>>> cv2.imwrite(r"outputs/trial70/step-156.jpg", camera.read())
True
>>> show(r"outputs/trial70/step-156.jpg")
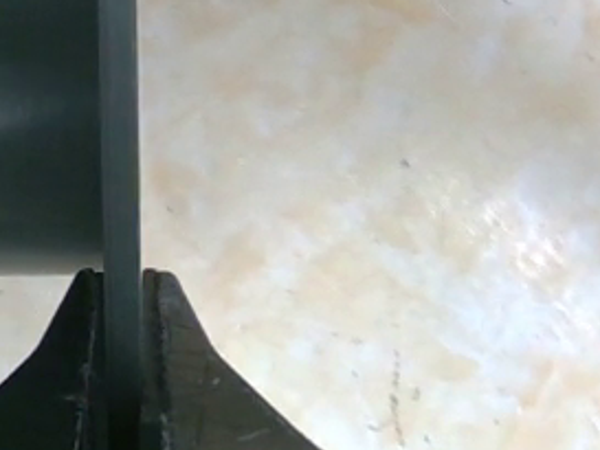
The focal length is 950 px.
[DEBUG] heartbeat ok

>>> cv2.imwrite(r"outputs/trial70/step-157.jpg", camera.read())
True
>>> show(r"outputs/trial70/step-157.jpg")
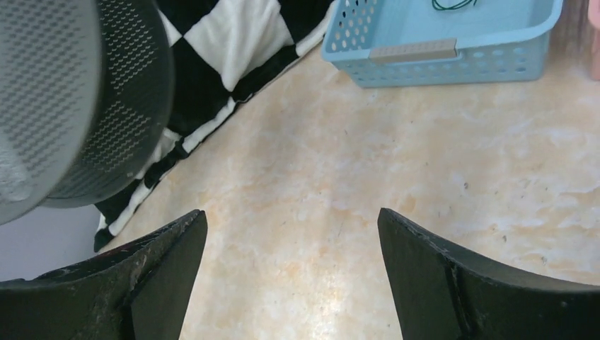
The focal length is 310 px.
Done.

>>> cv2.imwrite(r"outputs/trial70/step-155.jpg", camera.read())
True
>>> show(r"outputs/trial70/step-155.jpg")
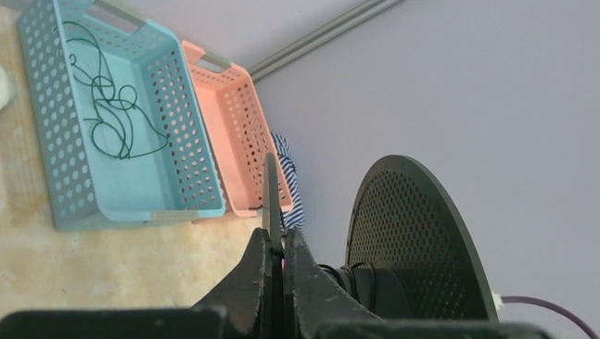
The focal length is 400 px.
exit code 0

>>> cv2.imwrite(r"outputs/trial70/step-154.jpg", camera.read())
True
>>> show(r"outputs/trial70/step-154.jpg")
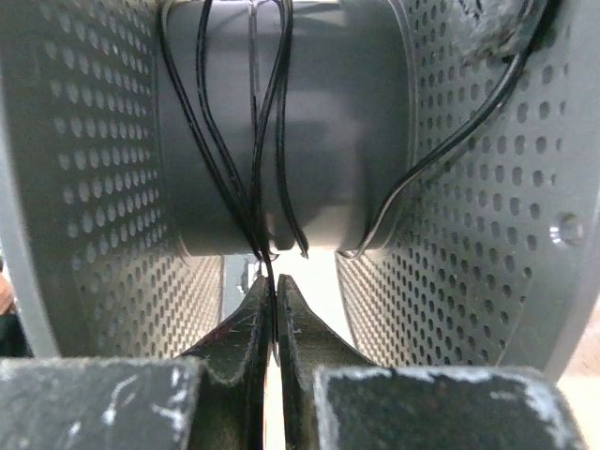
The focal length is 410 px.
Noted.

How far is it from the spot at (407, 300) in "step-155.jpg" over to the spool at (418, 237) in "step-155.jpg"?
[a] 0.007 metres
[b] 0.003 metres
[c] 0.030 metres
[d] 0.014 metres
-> [c]
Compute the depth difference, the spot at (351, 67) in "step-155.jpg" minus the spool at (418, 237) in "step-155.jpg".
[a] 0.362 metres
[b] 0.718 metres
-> [b]
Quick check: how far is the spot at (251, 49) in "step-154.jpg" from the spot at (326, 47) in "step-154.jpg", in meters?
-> 0.021 metres.
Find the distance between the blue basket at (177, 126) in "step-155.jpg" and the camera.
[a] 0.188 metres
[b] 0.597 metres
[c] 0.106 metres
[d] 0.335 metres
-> [b]
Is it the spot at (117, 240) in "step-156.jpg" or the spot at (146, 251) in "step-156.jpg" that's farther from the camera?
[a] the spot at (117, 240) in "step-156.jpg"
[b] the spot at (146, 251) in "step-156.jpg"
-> [b]
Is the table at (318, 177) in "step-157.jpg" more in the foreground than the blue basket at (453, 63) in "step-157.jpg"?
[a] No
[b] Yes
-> [a]
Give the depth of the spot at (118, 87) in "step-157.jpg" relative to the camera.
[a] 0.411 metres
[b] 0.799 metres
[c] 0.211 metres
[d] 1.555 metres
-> [c]
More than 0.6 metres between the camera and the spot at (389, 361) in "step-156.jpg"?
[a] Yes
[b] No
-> [b]
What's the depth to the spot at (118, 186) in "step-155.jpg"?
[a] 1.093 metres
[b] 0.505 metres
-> [b]
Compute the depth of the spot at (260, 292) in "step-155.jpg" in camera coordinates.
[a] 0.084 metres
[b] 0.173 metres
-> [a]
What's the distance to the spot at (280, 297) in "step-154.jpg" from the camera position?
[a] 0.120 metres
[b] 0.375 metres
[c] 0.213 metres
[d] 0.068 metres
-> [a]
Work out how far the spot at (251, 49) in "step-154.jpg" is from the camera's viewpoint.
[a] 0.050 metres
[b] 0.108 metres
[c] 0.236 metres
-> [b]
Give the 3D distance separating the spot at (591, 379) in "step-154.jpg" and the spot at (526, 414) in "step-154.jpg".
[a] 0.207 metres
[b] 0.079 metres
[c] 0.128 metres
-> [c]
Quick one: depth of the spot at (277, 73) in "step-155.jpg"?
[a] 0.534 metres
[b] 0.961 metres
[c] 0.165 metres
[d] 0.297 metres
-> [b]
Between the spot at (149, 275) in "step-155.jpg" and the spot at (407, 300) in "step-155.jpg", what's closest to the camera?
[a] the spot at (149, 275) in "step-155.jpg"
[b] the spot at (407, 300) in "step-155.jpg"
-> [b]
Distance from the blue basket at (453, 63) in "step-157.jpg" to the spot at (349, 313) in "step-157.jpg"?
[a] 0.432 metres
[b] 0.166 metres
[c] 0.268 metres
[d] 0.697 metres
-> [c]
